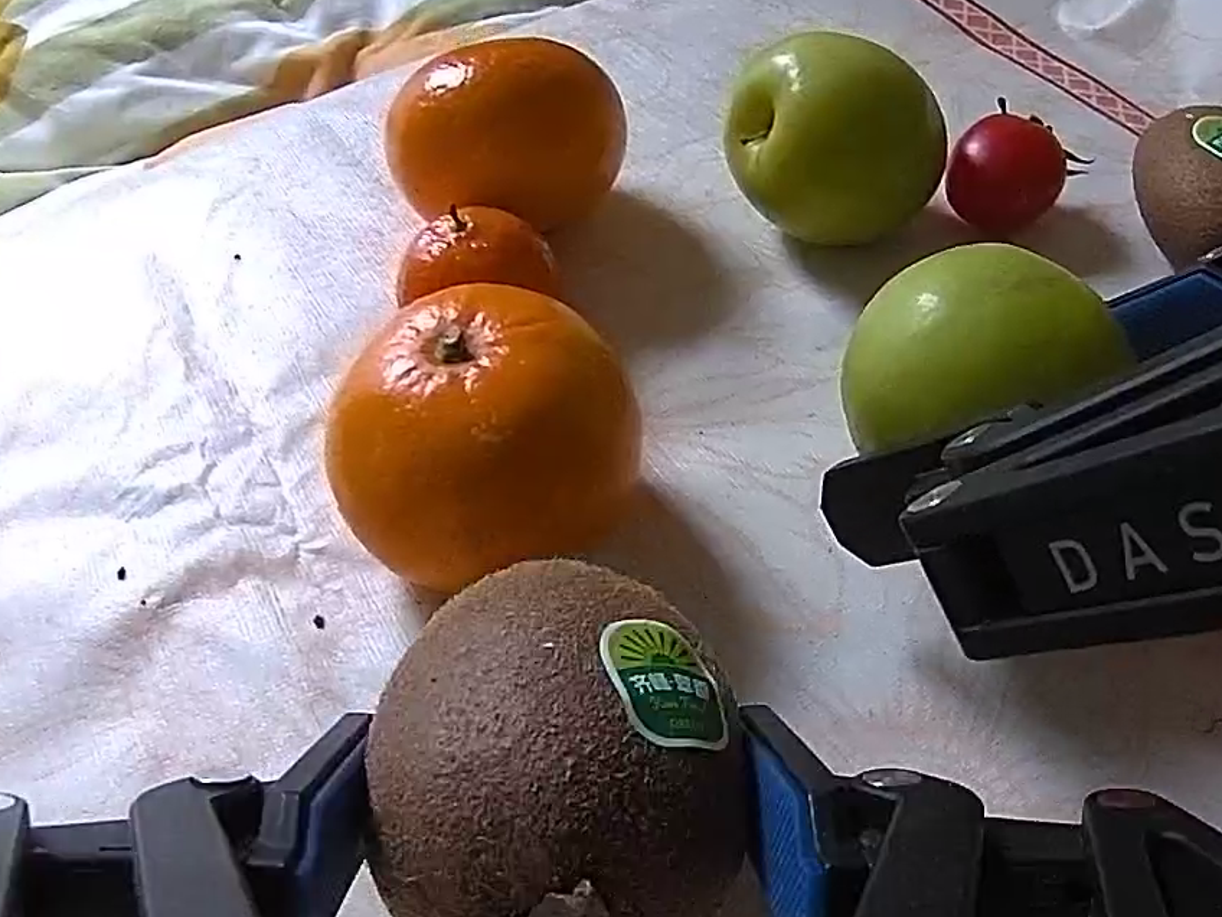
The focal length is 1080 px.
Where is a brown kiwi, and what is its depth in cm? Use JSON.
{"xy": [539, 835], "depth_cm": 11.3}
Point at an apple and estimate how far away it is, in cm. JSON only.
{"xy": [835, 131], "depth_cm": 23.3}
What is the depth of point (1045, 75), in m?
0.316
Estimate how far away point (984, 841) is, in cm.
9.6
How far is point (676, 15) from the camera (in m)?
0.361
